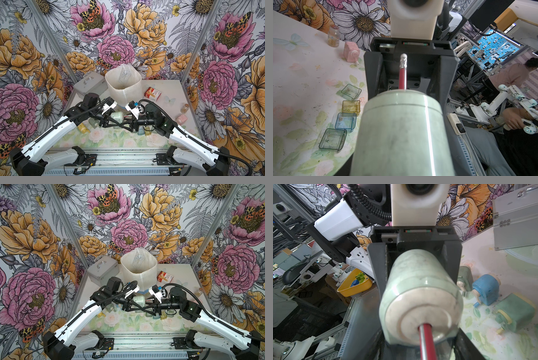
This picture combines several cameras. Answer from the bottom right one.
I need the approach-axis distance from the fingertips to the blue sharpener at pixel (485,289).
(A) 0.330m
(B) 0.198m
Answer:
B
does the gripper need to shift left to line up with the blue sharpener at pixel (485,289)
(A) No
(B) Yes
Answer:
A
